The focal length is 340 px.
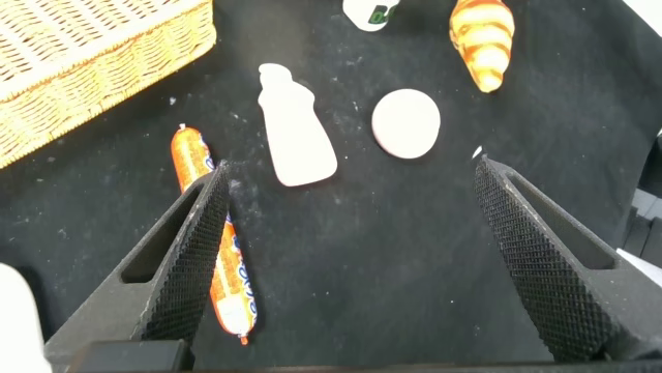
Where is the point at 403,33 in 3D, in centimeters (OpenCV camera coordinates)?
(9.7, -18.4, 40.5)

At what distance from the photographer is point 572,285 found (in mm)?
74

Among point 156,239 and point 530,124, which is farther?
point 530,124

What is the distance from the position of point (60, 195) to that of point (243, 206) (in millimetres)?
135

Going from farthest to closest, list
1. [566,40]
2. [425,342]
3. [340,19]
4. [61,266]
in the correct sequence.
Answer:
[566,40] > [340,19] > [425,342] > [61,266]

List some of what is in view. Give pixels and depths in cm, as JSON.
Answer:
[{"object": "pale round bun", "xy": [405, 122], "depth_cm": 32.3}, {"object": "sausage", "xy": [230, 278], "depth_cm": 23.9}, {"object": "pink bottle", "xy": [296, 131], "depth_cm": 29.2}]

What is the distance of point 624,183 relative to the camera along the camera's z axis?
42.4 centimetres

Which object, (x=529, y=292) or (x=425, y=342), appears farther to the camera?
(x=425, y=342)

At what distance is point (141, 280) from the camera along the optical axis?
0.257ft

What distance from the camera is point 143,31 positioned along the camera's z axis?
0.800 ft

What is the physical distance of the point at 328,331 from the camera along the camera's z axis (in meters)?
0.268

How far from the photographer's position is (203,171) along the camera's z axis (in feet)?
0.851

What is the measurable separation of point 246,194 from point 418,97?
189 millimetres

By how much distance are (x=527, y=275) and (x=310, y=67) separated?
1.004 ft

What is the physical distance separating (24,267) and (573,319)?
0.307 metres

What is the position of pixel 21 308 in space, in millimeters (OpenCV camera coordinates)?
(-191, 77, 208)

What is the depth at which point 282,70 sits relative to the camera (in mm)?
315

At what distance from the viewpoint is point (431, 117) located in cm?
32.7
